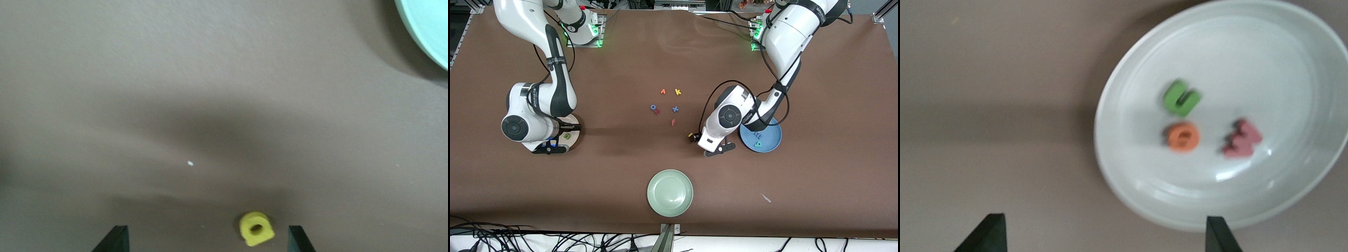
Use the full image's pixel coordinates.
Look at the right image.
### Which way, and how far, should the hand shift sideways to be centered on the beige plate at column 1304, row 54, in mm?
Right 137 mm.

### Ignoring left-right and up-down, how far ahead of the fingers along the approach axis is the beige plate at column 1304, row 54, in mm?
About 90 mm.

